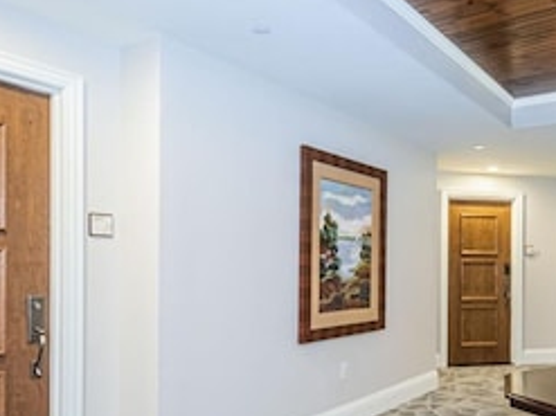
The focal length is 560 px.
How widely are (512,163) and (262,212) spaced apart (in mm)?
3471

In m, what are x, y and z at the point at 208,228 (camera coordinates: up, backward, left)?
(-0.14, -3.27, 0.35)

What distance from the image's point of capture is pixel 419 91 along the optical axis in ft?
12.0

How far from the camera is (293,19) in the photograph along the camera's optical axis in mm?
2798

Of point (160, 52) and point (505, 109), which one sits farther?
point (505, 109)

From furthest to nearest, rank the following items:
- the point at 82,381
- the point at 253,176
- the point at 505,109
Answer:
the point at 505,109
the point at 253,176
the point at 82,381

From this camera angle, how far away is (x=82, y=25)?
3136 millimetres

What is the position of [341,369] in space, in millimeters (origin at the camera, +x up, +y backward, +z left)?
(-1232, -4051, -490)

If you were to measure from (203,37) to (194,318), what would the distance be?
4.76ft

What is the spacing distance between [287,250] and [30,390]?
1.63 metres

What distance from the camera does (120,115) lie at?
10.9 feet

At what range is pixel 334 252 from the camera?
405 cm

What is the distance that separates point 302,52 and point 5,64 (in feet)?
4.50

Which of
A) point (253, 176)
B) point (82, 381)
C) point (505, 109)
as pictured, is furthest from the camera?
point (505, 109)

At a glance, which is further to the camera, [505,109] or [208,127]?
[505,109]

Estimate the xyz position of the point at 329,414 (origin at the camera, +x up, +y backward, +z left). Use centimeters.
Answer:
(-151, -387, -39)

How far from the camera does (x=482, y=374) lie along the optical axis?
19.2 feet

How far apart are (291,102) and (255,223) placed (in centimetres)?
87

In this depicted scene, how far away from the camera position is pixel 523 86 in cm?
415

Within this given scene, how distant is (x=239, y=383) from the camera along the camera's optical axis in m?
3.30

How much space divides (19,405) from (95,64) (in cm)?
176

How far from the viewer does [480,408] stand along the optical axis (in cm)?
443

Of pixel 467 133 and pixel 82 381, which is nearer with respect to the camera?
pixel 82 381
